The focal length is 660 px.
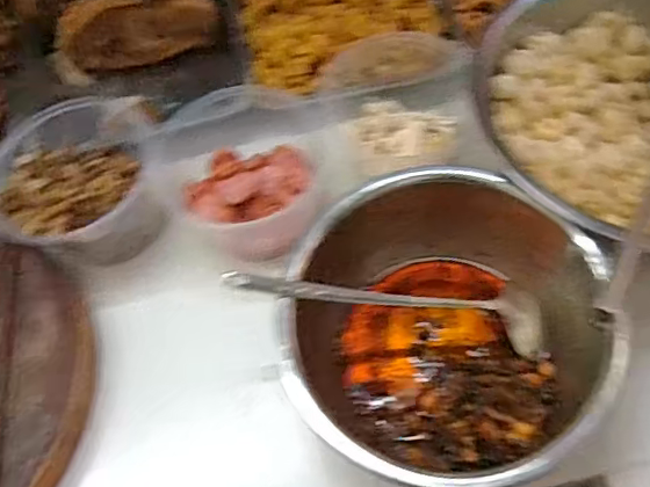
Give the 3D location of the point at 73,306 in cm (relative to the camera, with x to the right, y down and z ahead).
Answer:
(-23.6, 5.9, 64.2)

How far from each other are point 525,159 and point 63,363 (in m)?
0.461

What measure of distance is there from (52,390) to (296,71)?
411 mm

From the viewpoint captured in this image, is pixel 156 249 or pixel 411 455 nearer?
pixel 411 455

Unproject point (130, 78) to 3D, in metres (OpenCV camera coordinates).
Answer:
(-0.249, -0.214, 0.851)

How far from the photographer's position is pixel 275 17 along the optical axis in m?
0.782

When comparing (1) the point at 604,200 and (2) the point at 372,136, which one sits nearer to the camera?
(1) the point at 604,200

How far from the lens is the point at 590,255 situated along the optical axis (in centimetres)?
52.3

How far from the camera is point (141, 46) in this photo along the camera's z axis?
2.735 ft

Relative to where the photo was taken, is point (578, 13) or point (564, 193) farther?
point (578, 13)

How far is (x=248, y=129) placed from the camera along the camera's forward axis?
73.3 centimetres

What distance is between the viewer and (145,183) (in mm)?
640

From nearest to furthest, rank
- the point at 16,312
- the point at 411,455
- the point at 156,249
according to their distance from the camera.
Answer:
the point at 411,455, the point at 16,312, the point at 156,249

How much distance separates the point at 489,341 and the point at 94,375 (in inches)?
14.61

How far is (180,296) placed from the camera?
696 mm

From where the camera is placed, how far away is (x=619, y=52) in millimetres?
710

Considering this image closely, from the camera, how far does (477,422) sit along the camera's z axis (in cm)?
55.5

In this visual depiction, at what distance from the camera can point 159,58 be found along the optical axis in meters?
0.841

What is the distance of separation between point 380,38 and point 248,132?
184 millimetres

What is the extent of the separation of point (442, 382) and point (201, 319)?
26.2 cm

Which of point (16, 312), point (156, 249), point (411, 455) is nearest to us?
point (411, 455)

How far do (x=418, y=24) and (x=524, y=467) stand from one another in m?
0.514

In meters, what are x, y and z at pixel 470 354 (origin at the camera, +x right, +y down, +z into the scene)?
(0.137, 0.103, 0.610)
